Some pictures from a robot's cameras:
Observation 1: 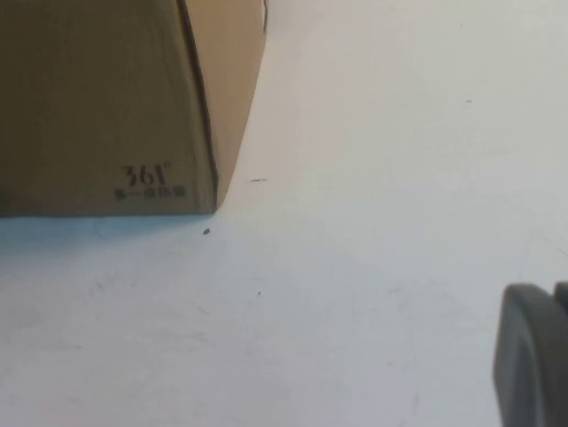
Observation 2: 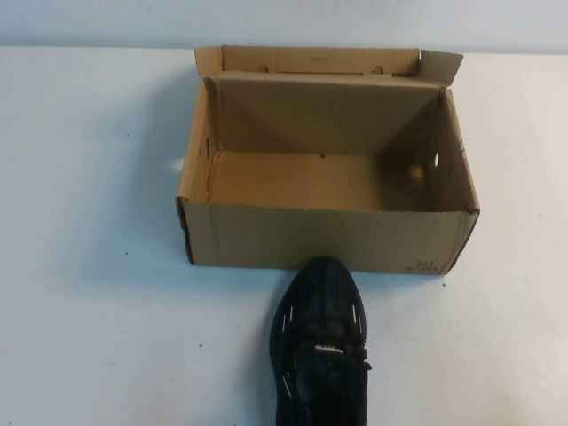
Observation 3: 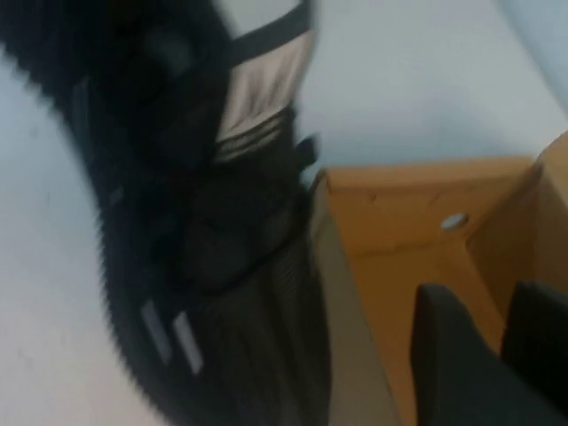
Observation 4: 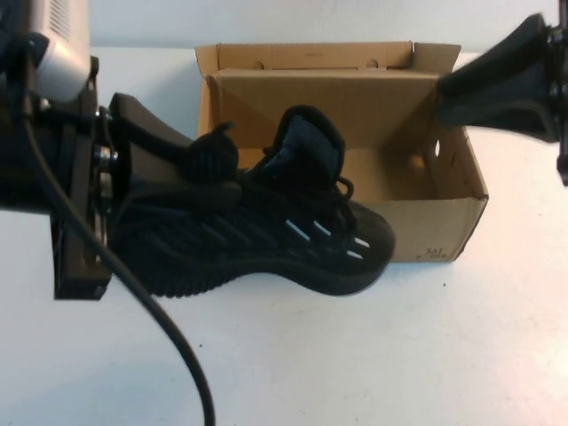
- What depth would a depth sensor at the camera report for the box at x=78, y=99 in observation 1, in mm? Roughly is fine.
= 305
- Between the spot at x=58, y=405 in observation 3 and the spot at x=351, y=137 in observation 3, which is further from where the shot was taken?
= spot at x=351, y=137 in observation 3
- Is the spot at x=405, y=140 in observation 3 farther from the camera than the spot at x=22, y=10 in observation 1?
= Yep
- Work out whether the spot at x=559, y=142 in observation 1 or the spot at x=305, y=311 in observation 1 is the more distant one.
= spot at x=559, y=142 in observation 1
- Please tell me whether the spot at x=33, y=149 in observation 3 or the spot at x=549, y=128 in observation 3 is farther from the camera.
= spot at x=549, y=128 in observation 3
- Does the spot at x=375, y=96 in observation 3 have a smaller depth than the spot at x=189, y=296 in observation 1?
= Nope
